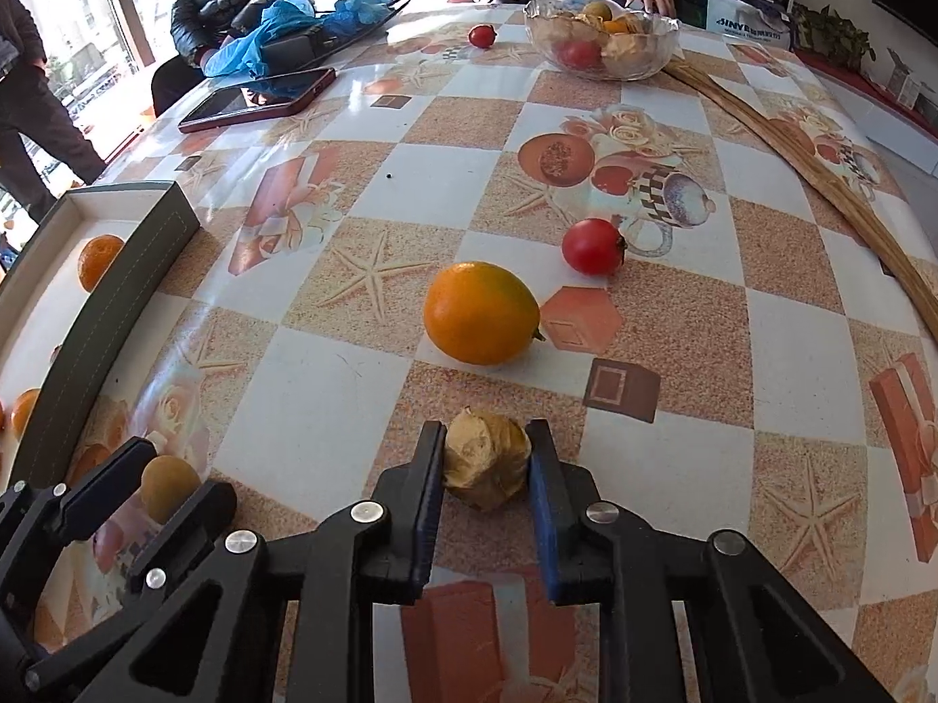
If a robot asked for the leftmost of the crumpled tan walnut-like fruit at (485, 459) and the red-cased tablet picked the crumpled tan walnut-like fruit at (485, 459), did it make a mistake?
Yes.
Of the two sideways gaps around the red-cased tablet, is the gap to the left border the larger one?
No.
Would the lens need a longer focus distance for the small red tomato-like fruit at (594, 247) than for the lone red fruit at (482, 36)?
No.
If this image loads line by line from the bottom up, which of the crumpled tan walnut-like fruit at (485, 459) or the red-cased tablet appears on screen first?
The crumpled tan walnut-like fruit.
